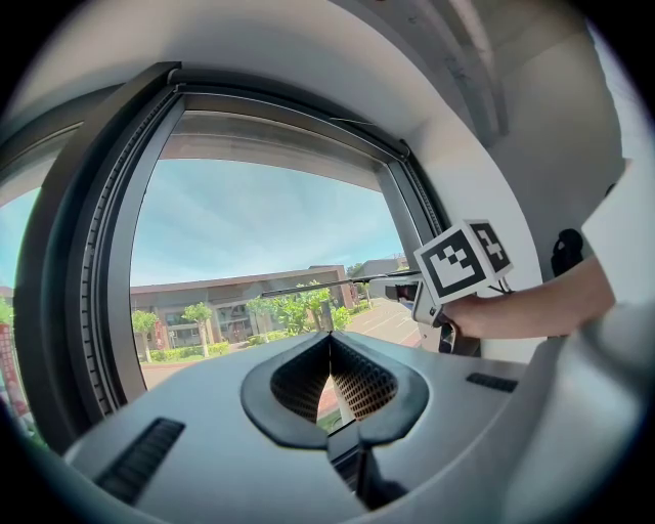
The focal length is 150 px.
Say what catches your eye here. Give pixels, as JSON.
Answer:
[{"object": "blade", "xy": [336, 284]}]

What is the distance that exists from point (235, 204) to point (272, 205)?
0.320 feet

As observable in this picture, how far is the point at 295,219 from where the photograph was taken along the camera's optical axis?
42.7cm

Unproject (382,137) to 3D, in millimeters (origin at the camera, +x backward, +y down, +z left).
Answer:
(-460, -435, -199)

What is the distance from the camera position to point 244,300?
1.091 ft

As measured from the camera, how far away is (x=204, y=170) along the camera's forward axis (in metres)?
0.31

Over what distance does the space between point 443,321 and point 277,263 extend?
1.182ft

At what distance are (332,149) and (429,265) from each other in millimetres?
543

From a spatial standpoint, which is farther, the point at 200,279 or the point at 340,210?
the point at 340,210

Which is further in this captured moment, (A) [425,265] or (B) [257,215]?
(B) [257,215]

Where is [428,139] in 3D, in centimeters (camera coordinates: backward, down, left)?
(-49.7, -50.8, -43.4)

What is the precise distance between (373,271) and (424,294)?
1.220 feet

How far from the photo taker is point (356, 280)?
29.5cm

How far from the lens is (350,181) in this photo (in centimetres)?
55.2

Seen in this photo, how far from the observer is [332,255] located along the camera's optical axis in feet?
1.52

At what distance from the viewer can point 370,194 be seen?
59.1cm

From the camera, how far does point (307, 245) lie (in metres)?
0.43

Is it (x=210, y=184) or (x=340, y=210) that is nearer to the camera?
(x=210, y=184)
